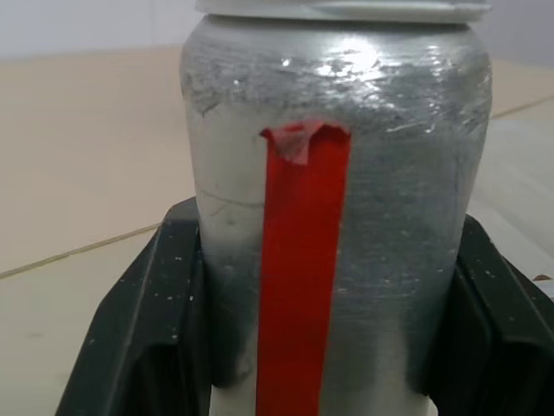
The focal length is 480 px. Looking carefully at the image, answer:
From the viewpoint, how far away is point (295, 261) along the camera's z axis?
0.060m

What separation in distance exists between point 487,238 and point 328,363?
0.033 meters

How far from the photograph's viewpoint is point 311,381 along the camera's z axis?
2.65 inches

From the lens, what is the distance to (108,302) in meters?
0.065

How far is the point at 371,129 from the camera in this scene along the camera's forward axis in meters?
0.055

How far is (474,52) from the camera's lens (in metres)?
0.060

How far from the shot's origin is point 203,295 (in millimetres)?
71

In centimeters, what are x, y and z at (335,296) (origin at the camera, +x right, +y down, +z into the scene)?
(0.7, 1.1, 6.2)

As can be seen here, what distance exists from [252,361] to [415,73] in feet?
0.151

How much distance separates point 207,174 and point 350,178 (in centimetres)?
2.0

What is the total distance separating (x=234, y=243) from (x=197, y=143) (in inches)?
0.57

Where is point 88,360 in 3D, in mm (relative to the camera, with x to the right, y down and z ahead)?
(-23, 19, 59)

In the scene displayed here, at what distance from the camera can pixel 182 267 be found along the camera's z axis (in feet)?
0.223

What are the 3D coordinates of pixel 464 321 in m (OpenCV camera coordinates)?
(0.026, 0.016, 0.067)

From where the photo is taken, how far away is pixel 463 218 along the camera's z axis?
0.223 feet

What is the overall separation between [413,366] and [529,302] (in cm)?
1.9

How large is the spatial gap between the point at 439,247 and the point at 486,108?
0.020 metres

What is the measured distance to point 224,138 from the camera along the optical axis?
60mm

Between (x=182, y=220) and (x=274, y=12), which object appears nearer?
(x=274, y=12)
